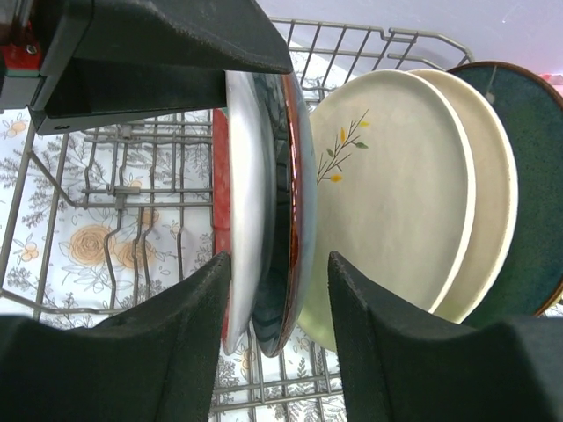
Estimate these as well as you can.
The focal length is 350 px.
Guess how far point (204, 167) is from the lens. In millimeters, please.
Roughly 373 millimeters.

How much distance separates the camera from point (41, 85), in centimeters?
Roughly 9.0 centimeters.

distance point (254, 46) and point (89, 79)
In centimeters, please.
Roughly 5.8 centimeters.

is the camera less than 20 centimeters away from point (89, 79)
Yes.

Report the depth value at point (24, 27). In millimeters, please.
Roughly 77 millimeters.

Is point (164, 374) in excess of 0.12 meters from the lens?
No.

